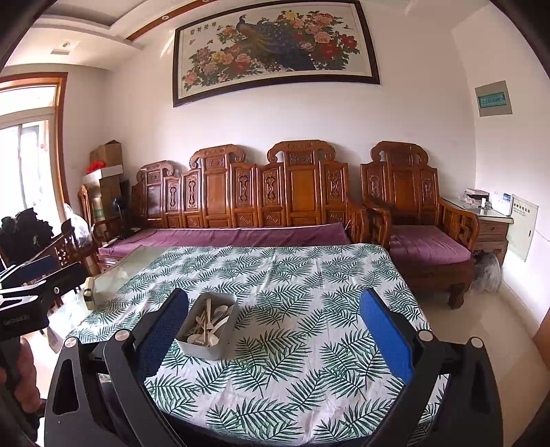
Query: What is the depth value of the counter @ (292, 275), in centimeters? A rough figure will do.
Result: Its depth is about 77 cm.
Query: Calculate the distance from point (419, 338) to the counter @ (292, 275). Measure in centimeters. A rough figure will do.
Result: ~71 cm
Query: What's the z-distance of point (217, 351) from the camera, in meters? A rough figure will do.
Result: About 0.42 m.
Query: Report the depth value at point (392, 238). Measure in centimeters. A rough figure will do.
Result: It's 117 cm away.
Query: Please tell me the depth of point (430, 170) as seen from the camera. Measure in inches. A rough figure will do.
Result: Maybe 52 in.
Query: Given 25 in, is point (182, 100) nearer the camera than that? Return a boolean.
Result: false
